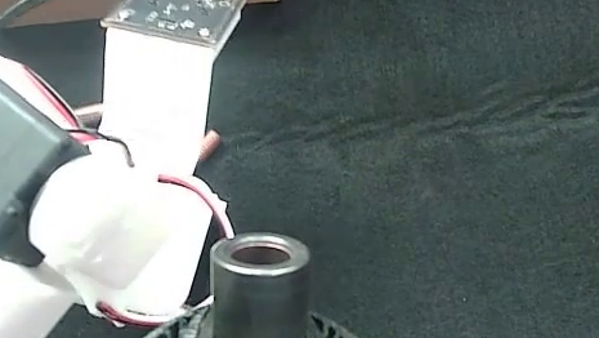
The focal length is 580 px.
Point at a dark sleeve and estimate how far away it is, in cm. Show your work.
Position in the image: (260, 308)
Edges: (214, 333), (307, 333)
Apparent span = 307 − 214 = 93 px
Physical span ≈ 1.8 cm
Depth = focal length × physical span ÷ apparent span = 580 × 1.8 ÷ 93 = 11.2 cm
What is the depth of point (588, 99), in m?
0.284
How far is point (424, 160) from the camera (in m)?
0.289
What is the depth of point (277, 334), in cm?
11.1
